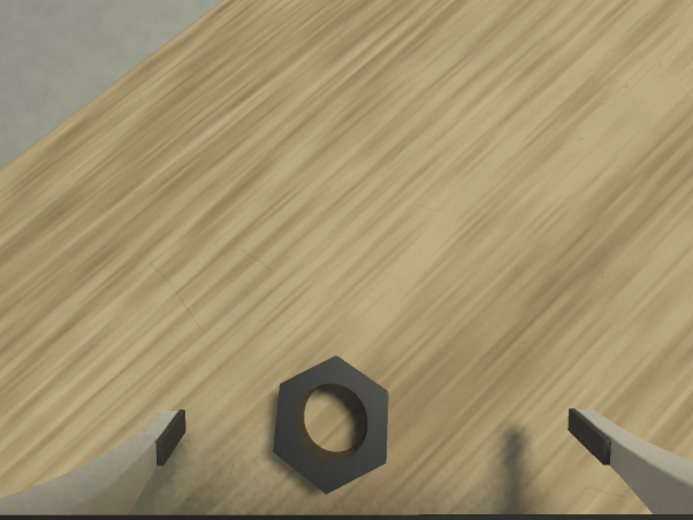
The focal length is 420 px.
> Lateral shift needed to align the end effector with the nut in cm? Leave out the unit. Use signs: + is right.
-1.8
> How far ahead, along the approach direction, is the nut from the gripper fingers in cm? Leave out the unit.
1.1
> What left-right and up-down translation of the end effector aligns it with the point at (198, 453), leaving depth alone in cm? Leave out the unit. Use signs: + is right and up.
(-5.5, -2.6)
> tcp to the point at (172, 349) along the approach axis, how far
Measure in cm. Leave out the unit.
4.1
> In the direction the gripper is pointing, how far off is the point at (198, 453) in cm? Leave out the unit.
2.7
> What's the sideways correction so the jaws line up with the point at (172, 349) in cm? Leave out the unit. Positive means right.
-6.8
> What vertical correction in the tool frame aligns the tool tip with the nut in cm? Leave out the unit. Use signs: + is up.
-1.6
